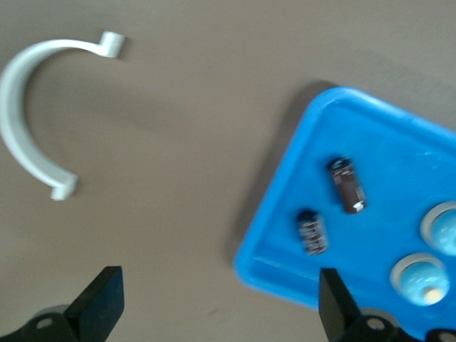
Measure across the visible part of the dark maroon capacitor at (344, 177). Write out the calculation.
Physical size ≈ 6.6 cm
Opposite edges: (337, 158), (358, 212)
Size in the image = sqrt((358 - 337)^2 + (212 - 158)^2) = 58 px
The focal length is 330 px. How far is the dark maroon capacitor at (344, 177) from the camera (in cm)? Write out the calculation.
Distance from the camera = focal length * physical size / size in the image = 330 * 6.6 / 58 = 37.6 cm
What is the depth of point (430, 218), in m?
0.41
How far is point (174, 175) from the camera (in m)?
0.40
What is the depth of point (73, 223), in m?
0.42
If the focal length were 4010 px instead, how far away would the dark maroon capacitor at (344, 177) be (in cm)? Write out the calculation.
Distance from the camera = focal length * physical size / size in the image = 4010 * 6.6 / 58 = 456.3 cm
